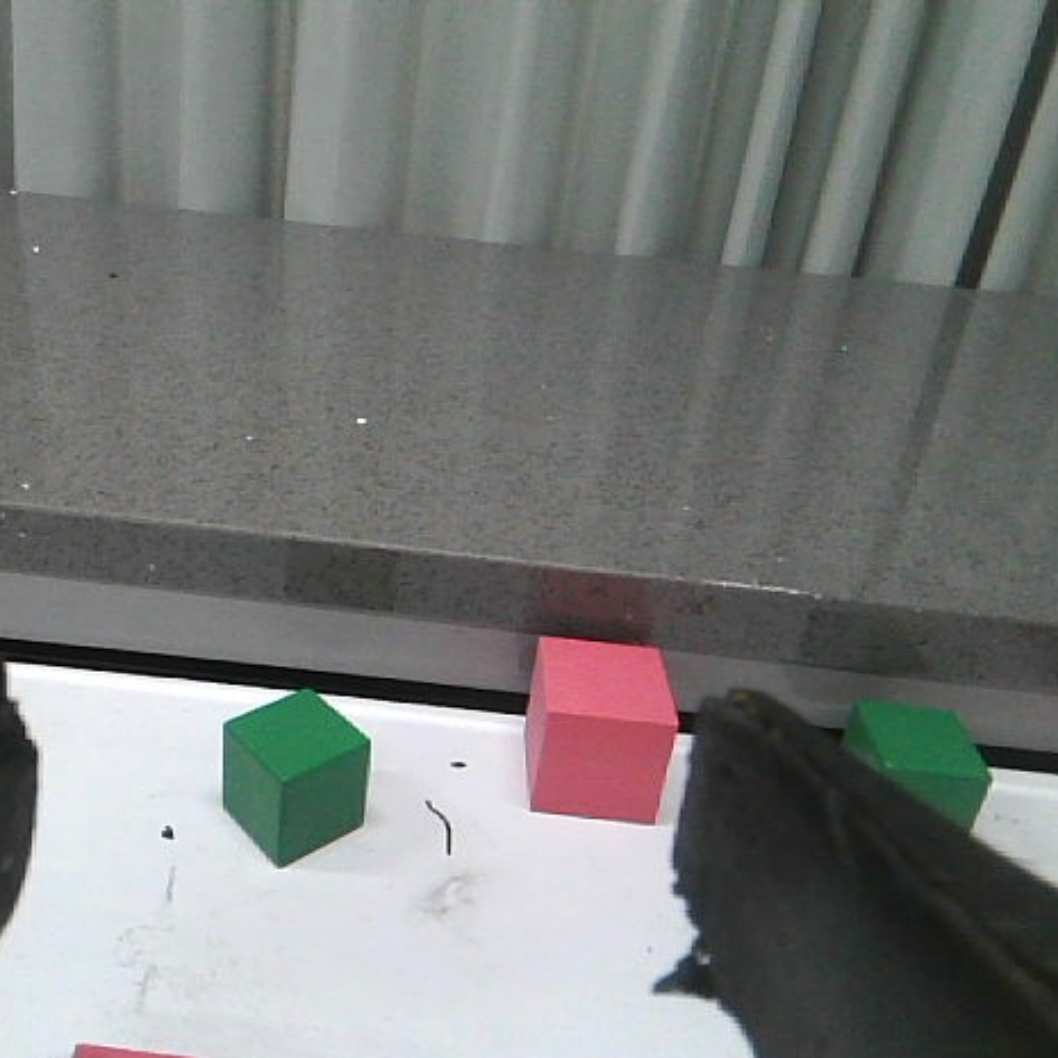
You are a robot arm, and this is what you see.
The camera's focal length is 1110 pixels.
- I need the width of the pink cube located at (601, 706).
- 2.8 inches.
- So how far away from us is the green cube located at (294, 761) in this picture?
- 18.8 inches.
